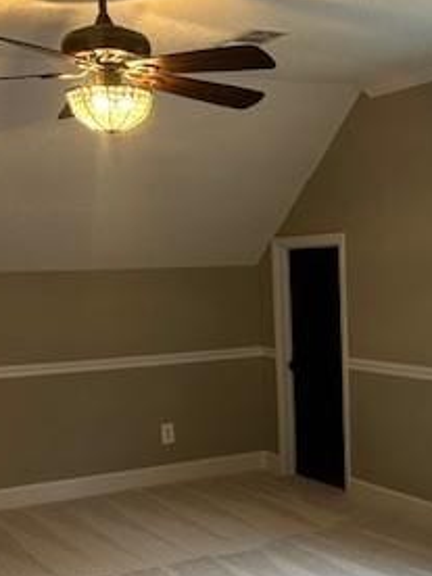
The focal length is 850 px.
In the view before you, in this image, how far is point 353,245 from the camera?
5179mm

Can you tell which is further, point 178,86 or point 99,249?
point 99,249

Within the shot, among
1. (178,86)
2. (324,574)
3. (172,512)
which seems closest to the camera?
(178,86)

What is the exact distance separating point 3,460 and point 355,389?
228 cm

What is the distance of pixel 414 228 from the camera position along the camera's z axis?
4.67m

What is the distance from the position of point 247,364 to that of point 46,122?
2338 mm

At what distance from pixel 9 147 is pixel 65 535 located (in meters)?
2.13

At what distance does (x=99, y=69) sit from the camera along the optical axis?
119 inches

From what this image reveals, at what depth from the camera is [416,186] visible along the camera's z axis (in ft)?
15.3

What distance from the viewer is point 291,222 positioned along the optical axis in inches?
230

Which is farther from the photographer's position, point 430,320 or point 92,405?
point 92,405

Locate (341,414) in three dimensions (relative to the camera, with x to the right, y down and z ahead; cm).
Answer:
(83, 83, 554)

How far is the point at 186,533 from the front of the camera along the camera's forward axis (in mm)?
4731

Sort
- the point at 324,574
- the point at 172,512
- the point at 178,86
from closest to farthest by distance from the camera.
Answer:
the point at 178,86
the point at 324,574
the point at 172,512

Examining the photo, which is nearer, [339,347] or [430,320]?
[430,320]

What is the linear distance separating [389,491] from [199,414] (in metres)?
1.63

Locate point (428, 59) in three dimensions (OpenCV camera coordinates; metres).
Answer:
(1.07, -1.13, 4.38)

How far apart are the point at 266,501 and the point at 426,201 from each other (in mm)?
2126

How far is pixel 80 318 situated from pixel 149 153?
1.26m

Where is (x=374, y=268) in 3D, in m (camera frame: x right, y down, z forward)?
(0.93, -0.11, 5.00)

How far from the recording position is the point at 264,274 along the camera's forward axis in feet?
20.4

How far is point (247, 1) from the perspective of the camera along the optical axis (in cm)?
339

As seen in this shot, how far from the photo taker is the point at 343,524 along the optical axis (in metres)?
4.72
